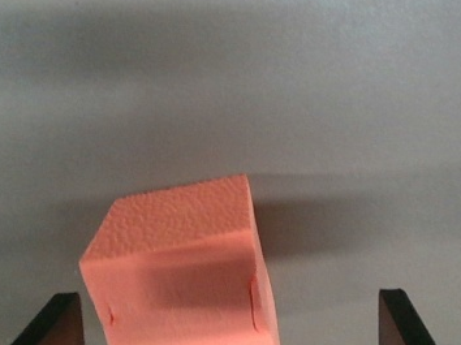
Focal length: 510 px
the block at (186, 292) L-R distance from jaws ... Left: 1.6 centimetres.
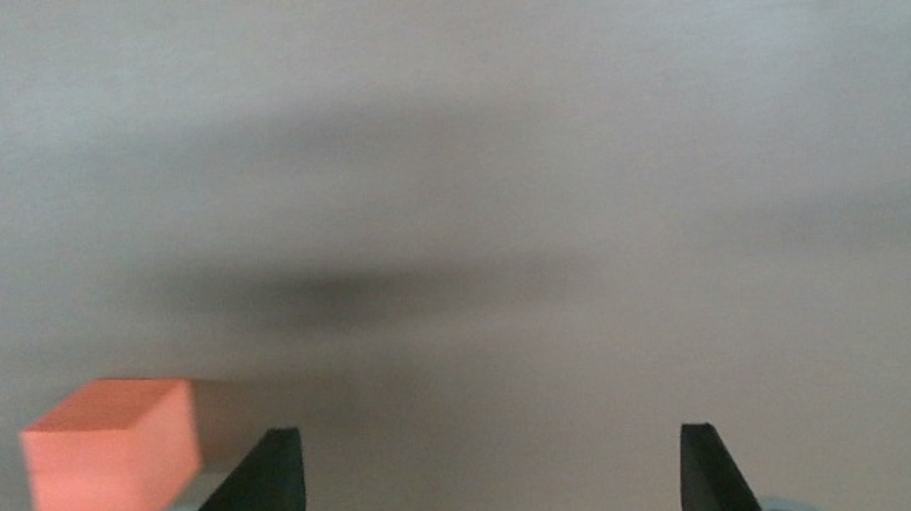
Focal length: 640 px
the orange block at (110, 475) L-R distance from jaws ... Left: 18.8 centimetres.
